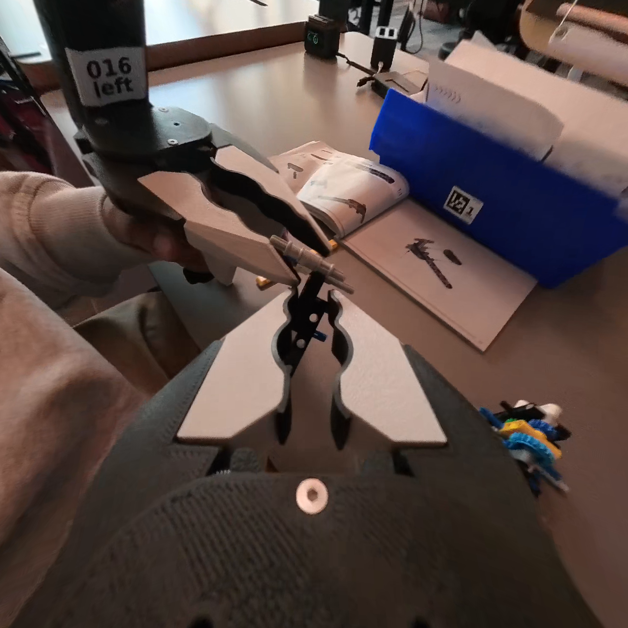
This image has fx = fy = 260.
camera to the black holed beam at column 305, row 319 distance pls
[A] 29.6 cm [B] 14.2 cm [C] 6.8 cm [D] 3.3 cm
B
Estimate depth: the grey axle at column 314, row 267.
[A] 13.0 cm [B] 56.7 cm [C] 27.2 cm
A
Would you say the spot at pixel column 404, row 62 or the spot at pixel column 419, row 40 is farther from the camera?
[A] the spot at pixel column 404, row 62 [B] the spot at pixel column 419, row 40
B
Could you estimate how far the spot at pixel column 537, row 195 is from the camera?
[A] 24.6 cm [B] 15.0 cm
A
